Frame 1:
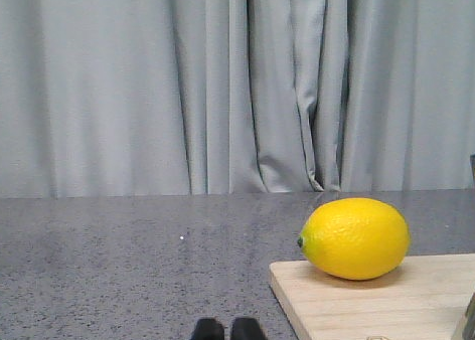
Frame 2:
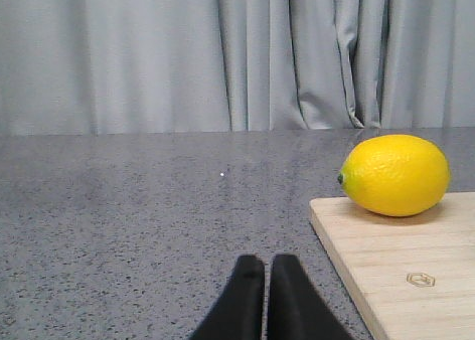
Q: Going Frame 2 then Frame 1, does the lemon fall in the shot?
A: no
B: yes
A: B
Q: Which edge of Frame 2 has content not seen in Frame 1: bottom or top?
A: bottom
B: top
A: A
